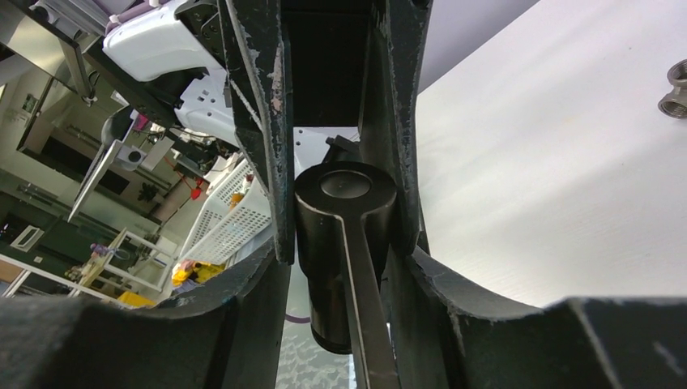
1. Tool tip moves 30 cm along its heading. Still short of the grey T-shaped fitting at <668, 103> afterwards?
no
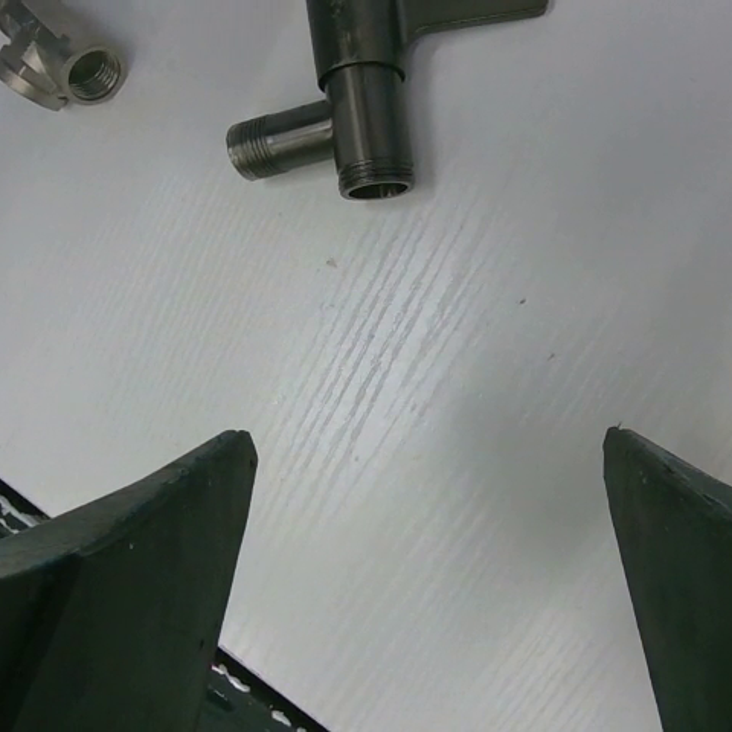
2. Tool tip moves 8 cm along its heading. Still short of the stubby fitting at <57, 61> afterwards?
yes
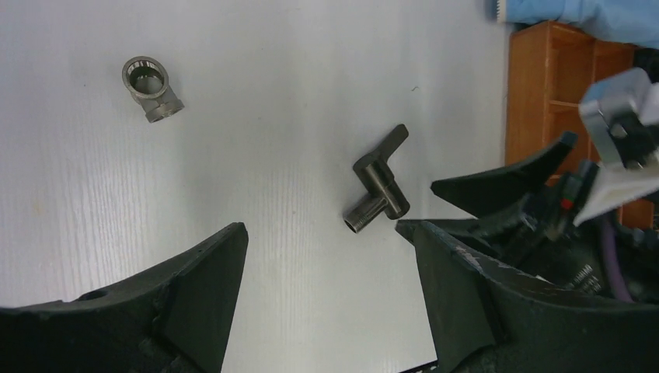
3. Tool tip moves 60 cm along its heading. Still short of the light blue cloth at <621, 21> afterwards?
no
